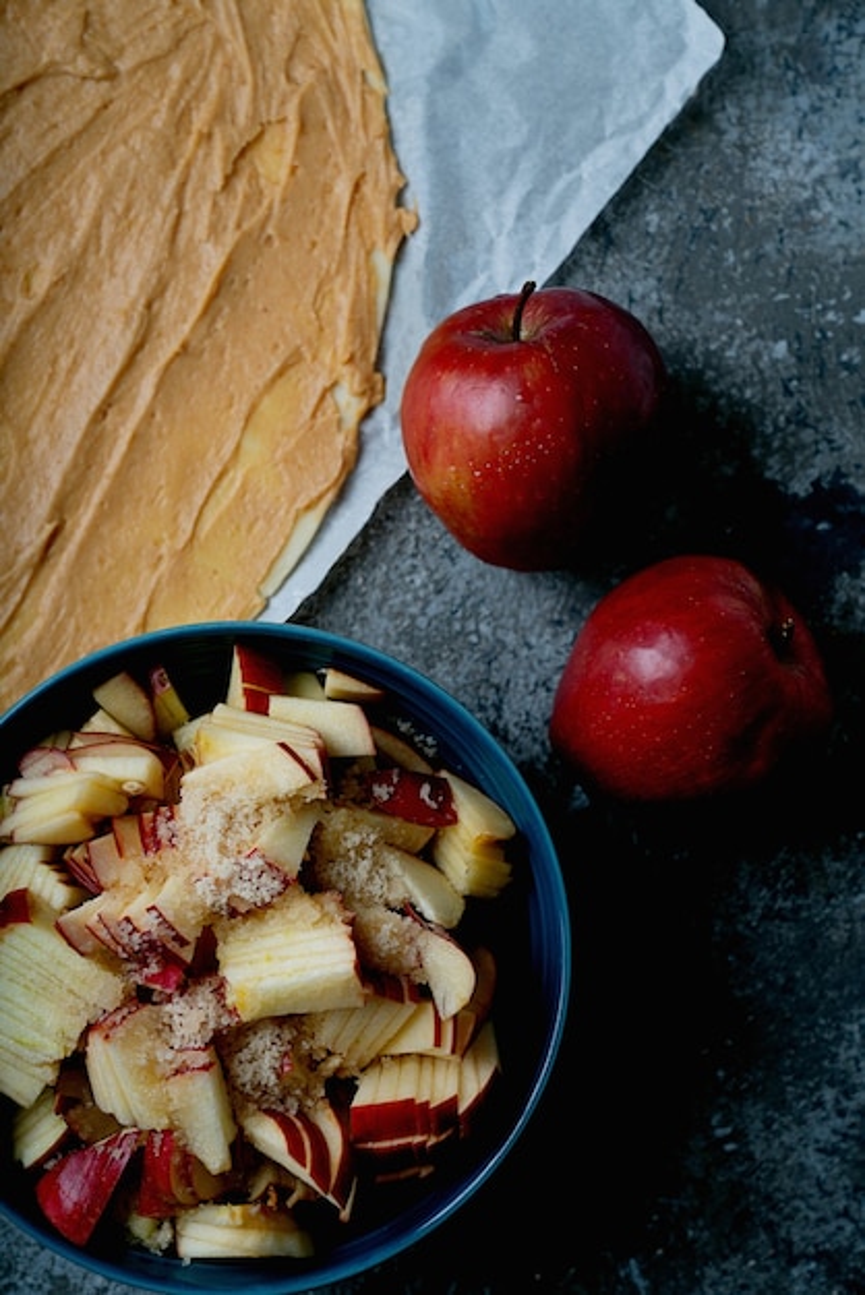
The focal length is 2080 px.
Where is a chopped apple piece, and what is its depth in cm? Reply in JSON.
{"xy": [290, 958], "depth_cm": 60.8}
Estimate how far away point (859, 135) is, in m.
0.727
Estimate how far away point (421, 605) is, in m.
0.732
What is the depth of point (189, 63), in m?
0.724
